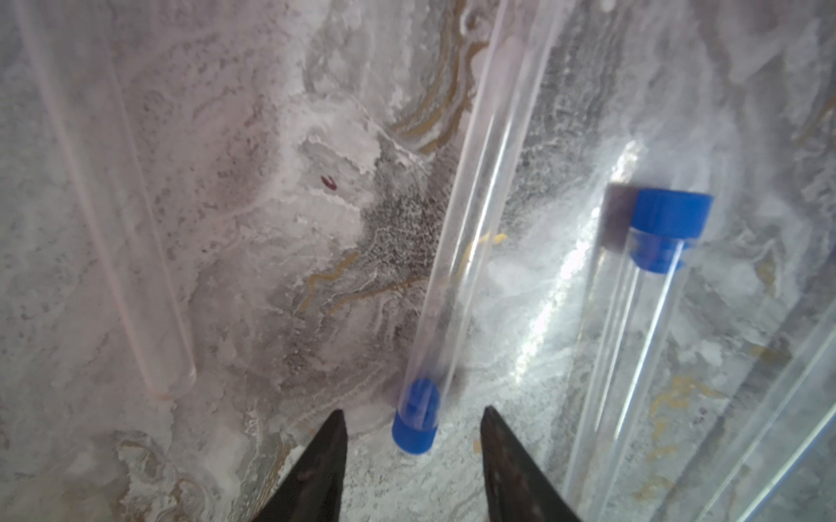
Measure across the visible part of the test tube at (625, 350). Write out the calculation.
Actual size ≈ 2.2 cm
Opposite edges: (599, 342), (657, 361)
Size in the image = √((657 − 599)² + (361 − 342)²) = 61 px
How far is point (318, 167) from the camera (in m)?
0.09
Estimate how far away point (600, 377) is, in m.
0.10
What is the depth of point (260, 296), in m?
0.10
